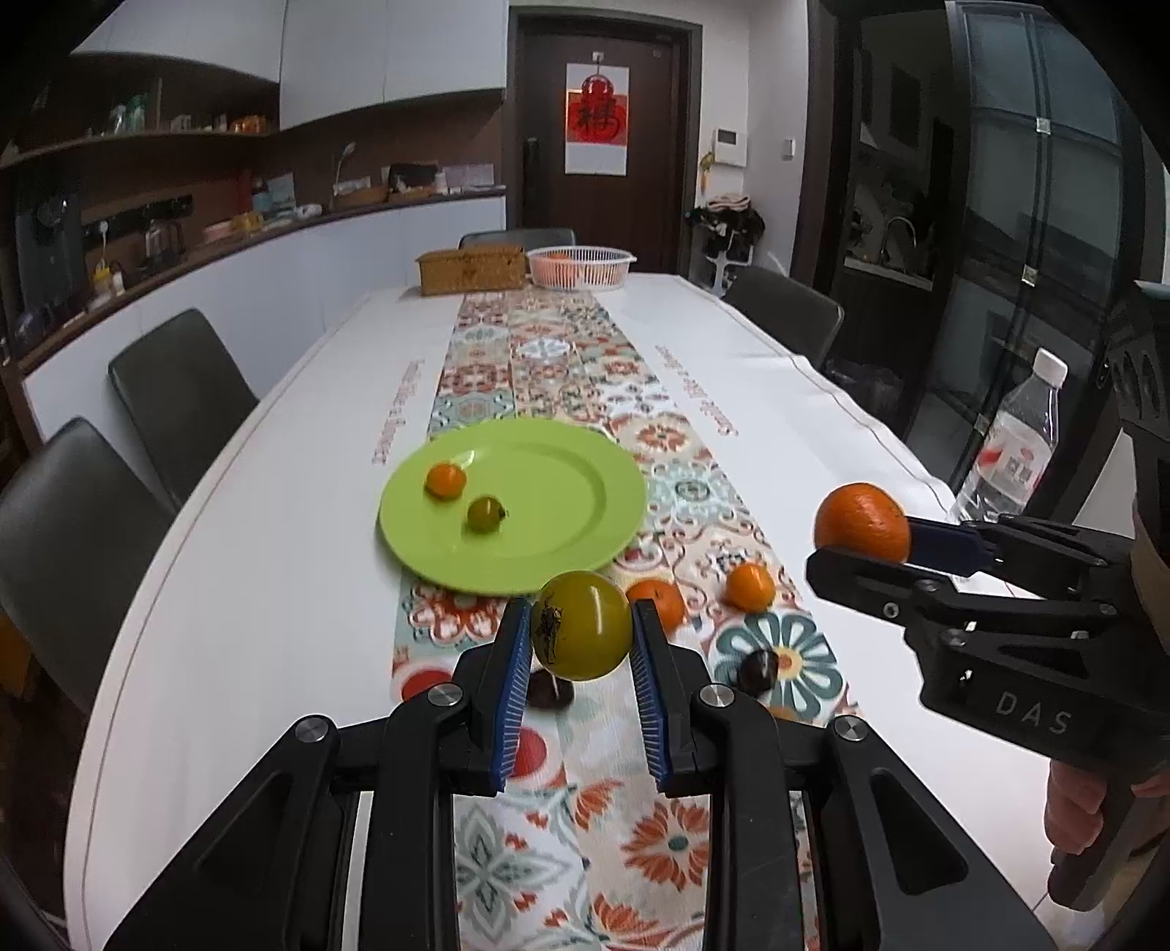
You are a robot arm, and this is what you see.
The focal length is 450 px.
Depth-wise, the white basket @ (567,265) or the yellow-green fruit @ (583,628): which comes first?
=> the yellow-green fruit
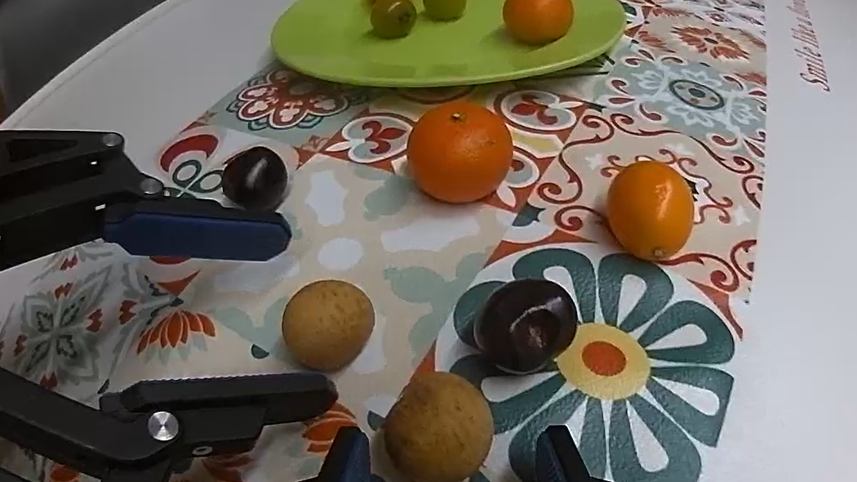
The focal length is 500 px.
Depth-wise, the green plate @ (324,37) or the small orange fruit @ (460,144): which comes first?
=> the small orange fruit
